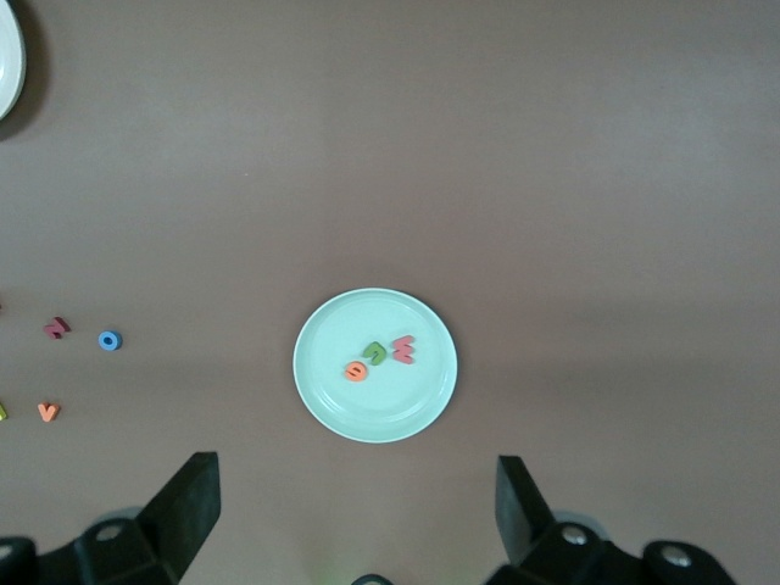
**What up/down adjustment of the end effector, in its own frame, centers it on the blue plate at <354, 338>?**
down: 43 millimetres

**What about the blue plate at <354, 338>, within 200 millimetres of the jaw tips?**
nope

